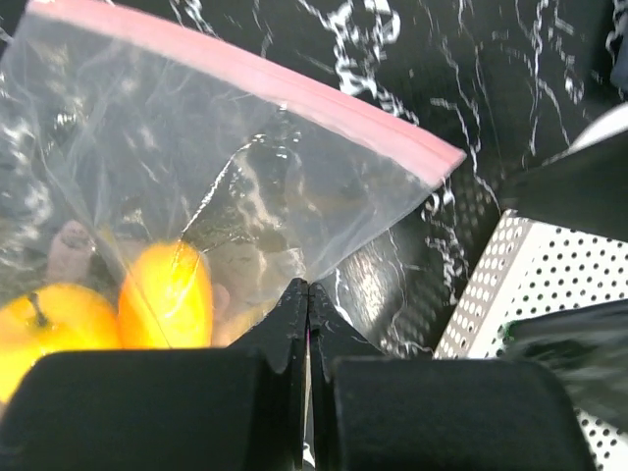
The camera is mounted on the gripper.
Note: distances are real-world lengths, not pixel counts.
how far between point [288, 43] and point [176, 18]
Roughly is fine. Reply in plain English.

It comes to 8 cm.

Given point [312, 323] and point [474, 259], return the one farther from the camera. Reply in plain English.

Point [474, 259], by depth.

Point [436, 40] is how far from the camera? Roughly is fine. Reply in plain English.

Somewhere near 29 cm.

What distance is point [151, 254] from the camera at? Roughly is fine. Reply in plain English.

The camera is 27 cm from point [151, 254].

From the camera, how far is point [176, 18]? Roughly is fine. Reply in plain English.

Its depth is about 27 cm.

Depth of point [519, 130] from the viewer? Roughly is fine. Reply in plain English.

Depth: 30 cm.

